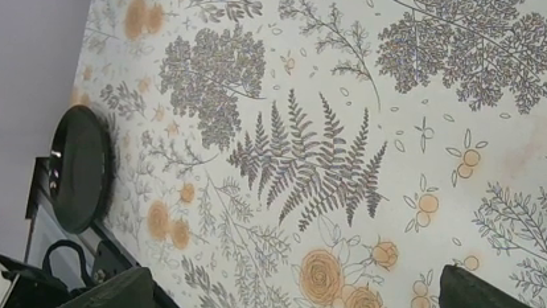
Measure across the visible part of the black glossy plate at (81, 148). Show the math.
Actual span ~ 14.4 cm
Opposite edges: (80, 106), (80, 231)
Span in the image = 231 - 106 = 125 px
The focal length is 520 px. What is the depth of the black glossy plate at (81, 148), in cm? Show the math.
Depth = focal length * actual span / span in the image = 520 * 14.4 / 125 = 59.9 cm
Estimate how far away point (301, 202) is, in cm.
37.8
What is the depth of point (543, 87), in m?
0.263
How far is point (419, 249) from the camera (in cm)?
31.2
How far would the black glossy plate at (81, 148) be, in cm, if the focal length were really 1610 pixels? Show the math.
Depth = focal length * actual span / span in the image = 1610 * 14.4 / 125 = 185.5 cm
